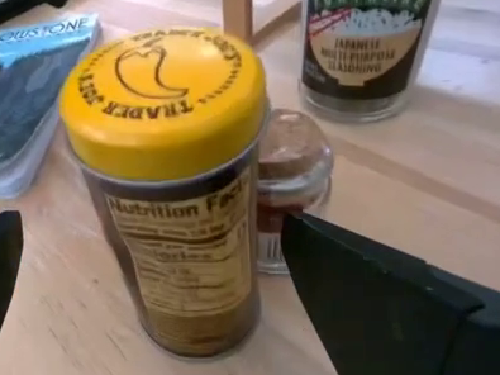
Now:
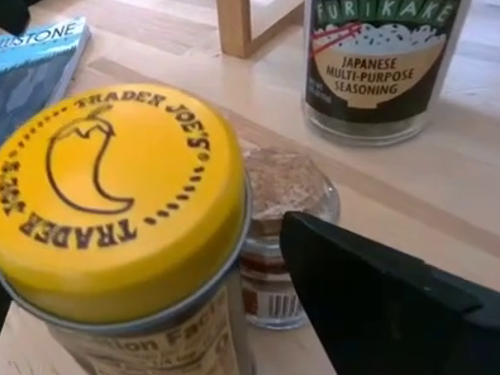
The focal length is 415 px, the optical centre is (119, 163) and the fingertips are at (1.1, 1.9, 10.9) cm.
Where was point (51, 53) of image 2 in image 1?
[65, 44]
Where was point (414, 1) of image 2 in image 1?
out of view
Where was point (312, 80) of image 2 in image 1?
[307, 62]
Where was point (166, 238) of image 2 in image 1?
[213, 112]
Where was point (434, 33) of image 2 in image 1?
[412, 18]
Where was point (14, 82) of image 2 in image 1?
[31, 68]
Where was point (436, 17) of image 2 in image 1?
[413, 3]
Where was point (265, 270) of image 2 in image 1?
[269, 212]
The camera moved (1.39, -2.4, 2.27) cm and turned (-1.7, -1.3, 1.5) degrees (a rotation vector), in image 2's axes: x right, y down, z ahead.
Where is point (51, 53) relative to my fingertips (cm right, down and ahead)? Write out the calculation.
Same point in image 1: (65, 44)
Lens distortion: small
With the camera's turn undone = (65, 44) rotated by (1.7, 1.3, -1.5) degrees = (71, 32)
Parallax in y = 32 − 53 = -21 px
Pixels from centre = 32 − 163 = -131 px
Depth = (focal length × move down − pixels from centre × move ahead) ÷ parallax = (415 × (-2.4) − (-131) × 2.27) ÷ (-21) = (-996 − (-297.37)) ÷ (-21) = -698.63 ÷ (-21) = 33.3 cm
Right of the camera = (x − centre x) × depth ÷ focal length = (51 − 119) × 33.3 ÷ 415 = -5.5 cm
Down from the camera = (y − centre y) × depth ÷ focal length = (53 − 163) × 33.3 ÷ 415 = -8.8 cm
Offset = (right, down, depth) − fingertips = (-5.5, -8.8, 33.3) − (1.1, 1.9, 10.9) = (-6.6, -10.7, 22.4) cm
Would the fingertips close on that exact spot? no
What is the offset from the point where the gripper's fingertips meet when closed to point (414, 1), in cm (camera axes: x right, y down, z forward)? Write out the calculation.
Same point in image 1: out of view, so can't triangulate
Depth by eye ≈ 14.5 cm
Right of the camera ≈ 10.5 cm
Down from the camera ≈ -5.7 cm
Offset = (right, down, depth) − fingertips = (10.5, -5.7, 14.5) − (1.1, 1.9, 10.9) = (9.4, -7.6, 3.6) cm
Would the fingertips close on that exact spot? no
